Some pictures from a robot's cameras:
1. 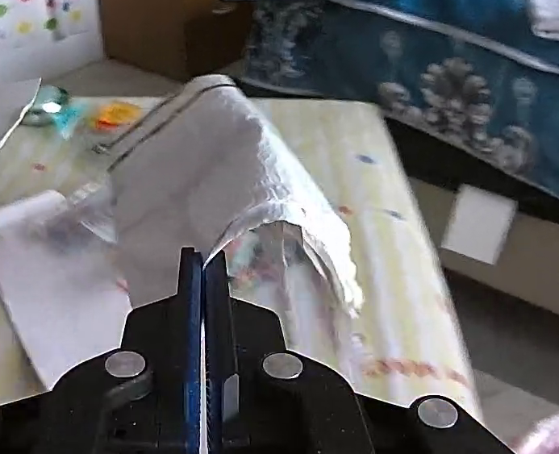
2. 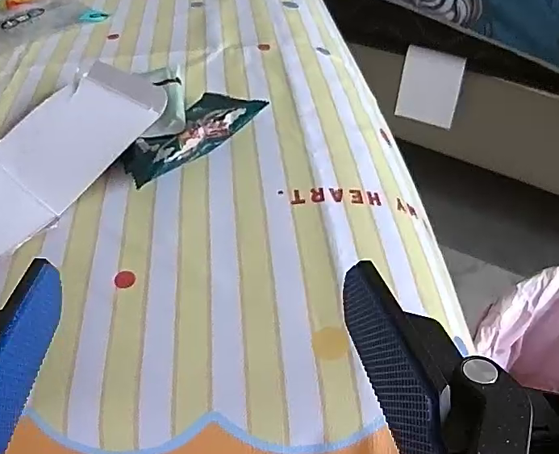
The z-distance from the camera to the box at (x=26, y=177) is 9.8 in.
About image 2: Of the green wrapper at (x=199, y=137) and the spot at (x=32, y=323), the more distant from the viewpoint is the green wrapper at (x=199, y=137).
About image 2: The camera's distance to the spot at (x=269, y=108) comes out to 11.7 in.
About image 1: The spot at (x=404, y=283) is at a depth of 13.7 in.
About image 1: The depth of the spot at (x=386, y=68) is 24.3 in.
